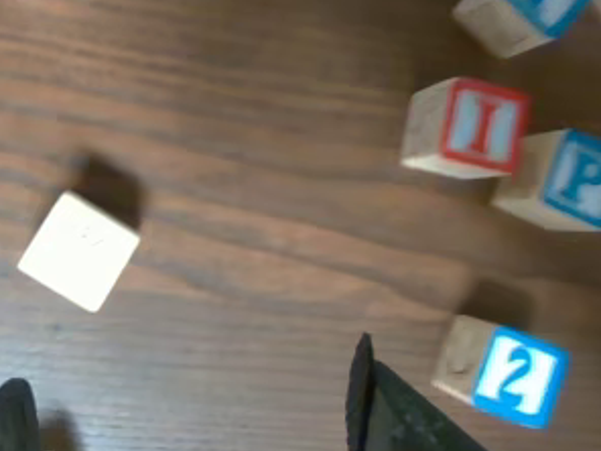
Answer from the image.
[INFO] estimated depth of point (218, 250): 25.3 cm
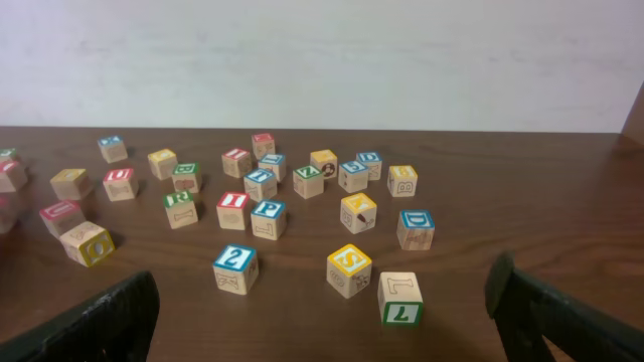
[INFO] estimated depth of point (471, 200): 41.2 cm
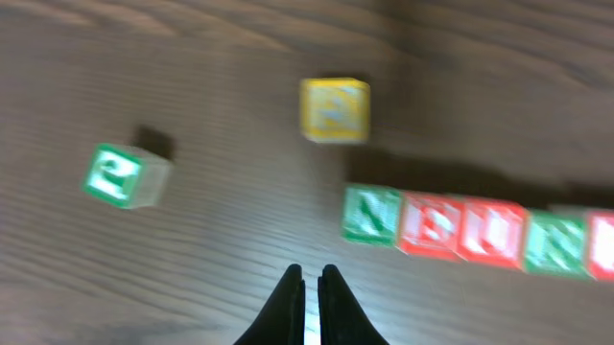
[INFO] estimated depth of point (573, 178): 18.0 cm
